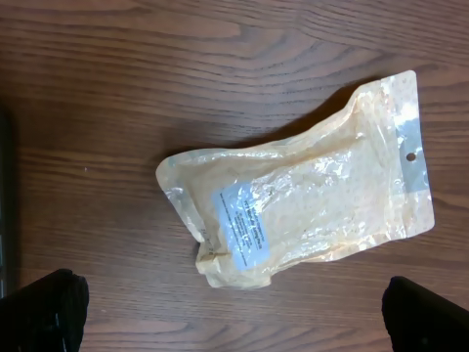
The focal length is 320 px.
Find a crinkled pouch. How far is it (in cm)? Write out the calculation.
Pixel: (305, 198)
Opposite edges: (188, 227), (422, 148)
Size in the image = √((422 - 188)² + (227 - 148)²) = 247 px
True size ≈ 22.2 cm
Distance = focal length × true size / size in the image = 320 × 22.2 / 247 = 28.8 cm
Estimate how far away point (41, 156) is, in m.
0.267
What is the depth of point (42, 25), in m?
0.245
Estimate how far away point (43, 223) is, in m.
0.280
